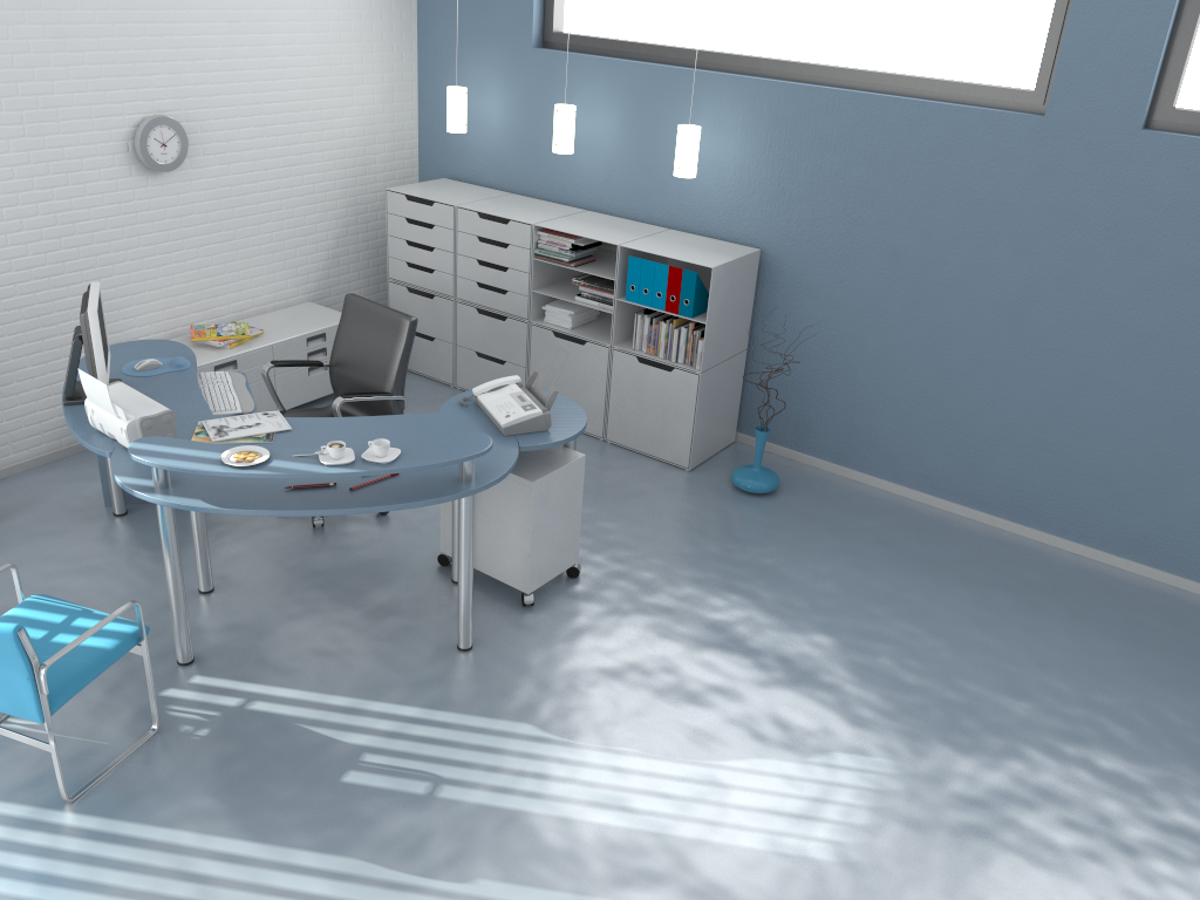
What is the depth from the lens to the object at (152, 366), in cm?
457.8
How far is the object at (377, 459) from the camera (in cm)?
361.5
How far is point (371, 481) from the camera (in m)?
3.740
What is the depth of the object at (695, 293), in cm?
542.0
